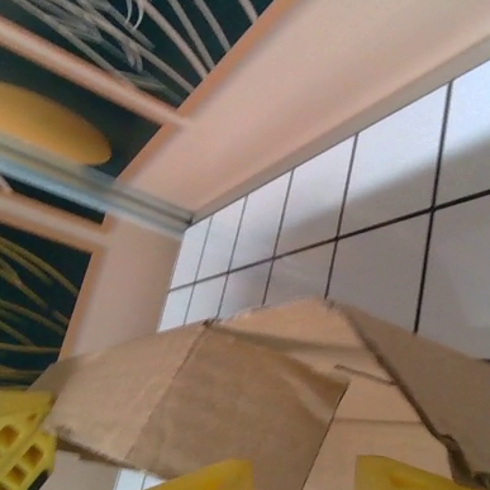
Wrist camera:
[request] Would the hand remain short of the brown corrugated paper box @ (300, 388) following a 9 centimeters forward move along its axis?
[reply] no
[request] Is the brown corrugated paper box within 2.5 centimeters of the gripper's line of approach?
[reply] yes
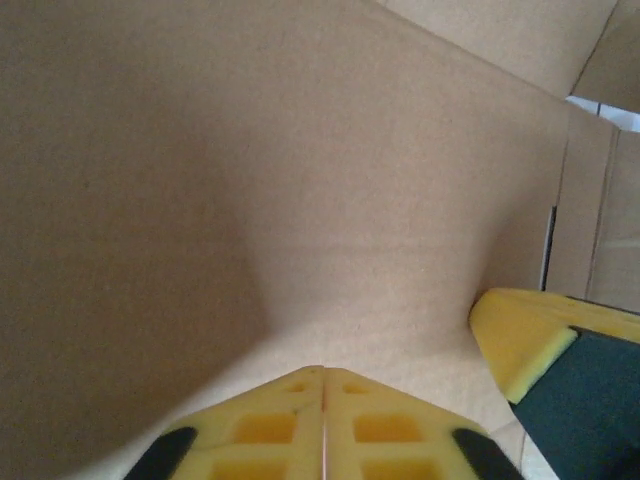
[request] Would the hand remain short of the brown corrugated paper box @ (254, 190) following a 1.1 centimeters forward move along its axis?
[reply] yes
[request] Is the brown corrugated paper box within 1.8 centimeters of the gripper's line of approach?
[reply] no
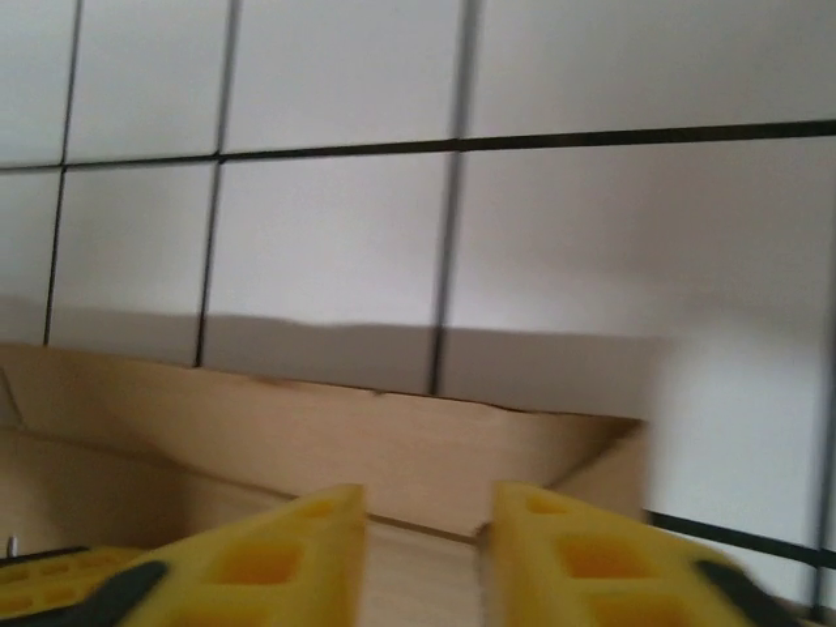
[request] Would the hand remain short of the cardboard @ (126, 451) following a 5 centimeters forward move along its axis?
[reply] yes
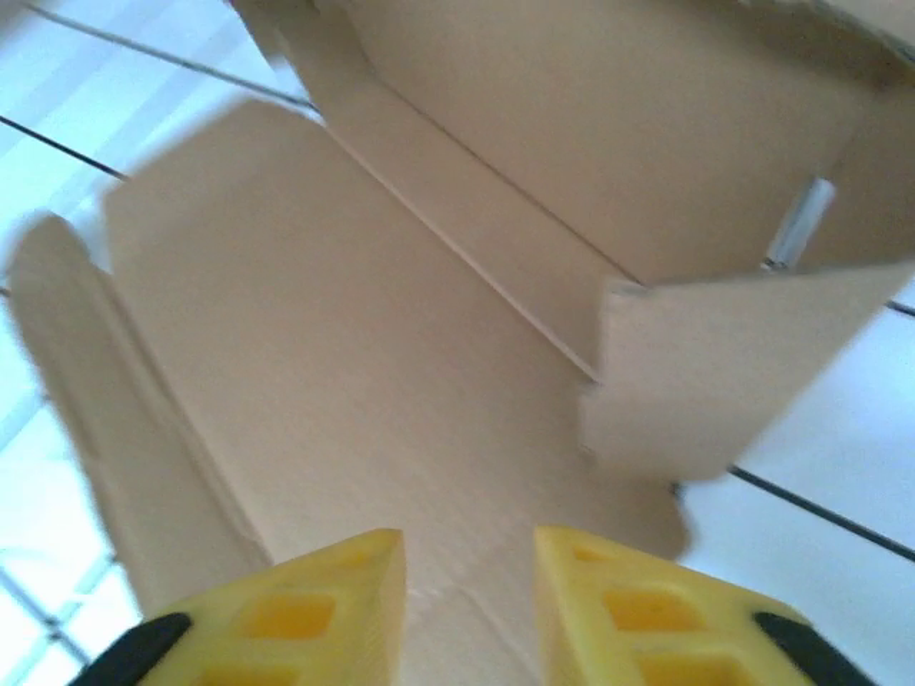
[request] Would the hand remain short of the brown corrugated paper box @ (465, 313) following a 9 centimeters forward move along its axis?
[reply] yes
